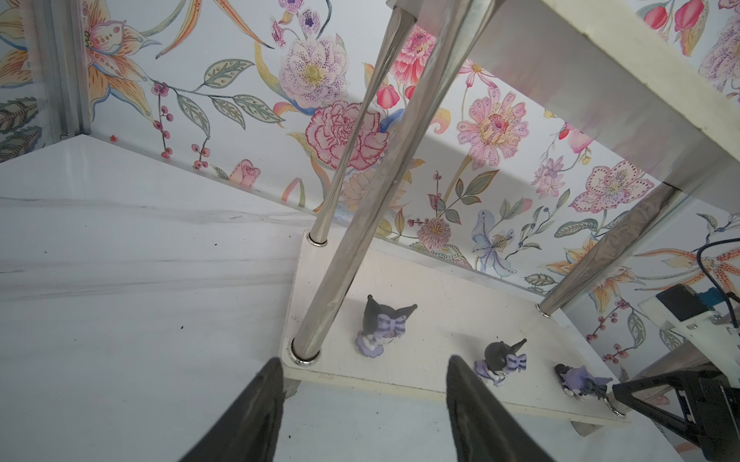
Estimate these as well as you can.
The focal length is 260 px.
Would the right arm have the shorter reach to the black-and-purple figurine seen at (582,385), if arms stood at the photo's left and right edges?
A) yes
B) no
A)
Does hugging the right side of the frame give less or more clearance from the black-and-purple figurine than hugging the left side?
A) less
B) more
A)
